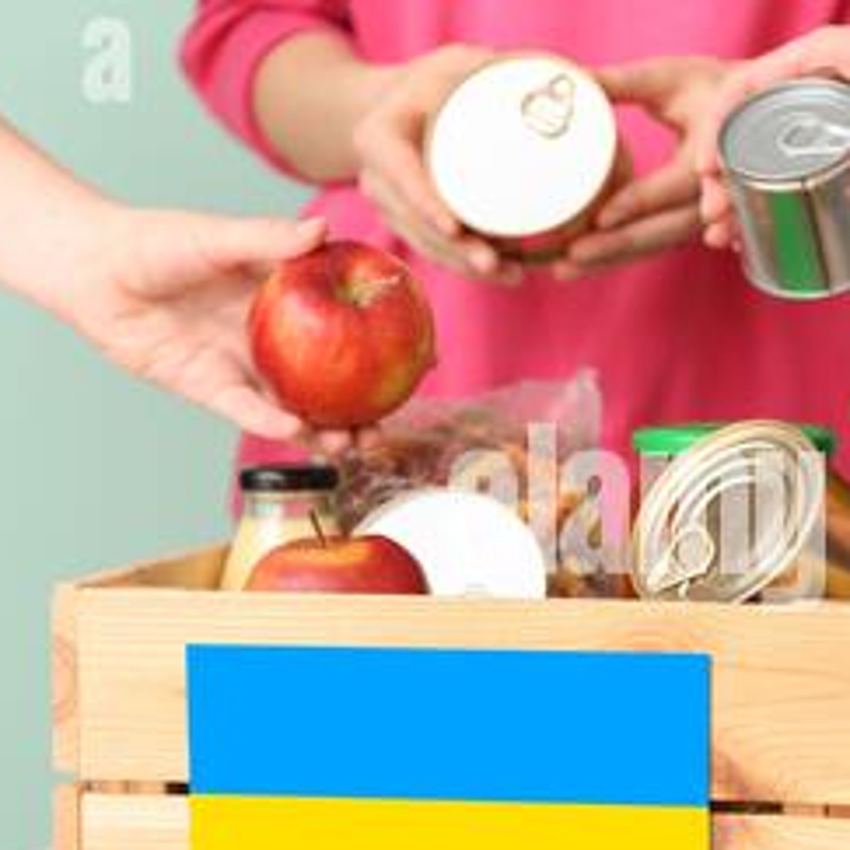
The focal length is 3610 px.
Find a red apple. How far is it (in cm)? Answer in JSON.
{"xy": [341, 334], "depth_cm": 161.7}
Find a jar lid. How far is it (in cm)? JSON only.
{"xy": [697, 431], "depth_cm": 153.4}
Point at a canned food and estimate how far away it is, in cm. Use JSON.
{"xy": [757, 522], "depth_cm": 150.0}
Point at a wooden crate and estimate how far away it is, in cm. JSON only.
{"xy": [767, 788], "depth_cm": 145.6}
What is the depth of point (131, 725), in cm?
150.2
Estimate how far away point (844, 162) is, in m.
1.552
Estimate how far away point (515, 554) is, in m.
1.546
